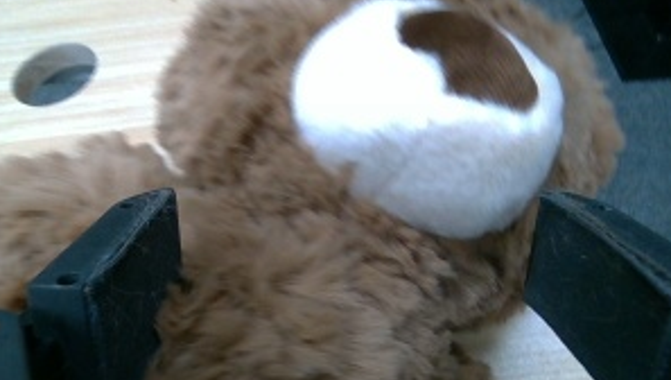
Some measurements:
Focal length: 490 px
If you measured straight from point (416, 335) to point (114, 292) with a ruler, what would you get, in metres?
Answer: 0.056
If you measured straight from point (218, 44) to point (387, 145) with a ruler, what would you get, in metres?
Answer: 0.058
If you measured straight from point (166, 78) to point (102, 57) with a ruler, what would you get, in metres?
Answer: 0.175
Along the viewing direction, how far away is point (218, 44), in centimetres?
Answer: 13.1
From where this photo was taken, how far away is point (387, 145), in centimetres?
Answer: 10.5
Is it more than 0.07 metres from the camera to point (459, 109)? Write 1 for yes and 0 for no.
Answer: 1
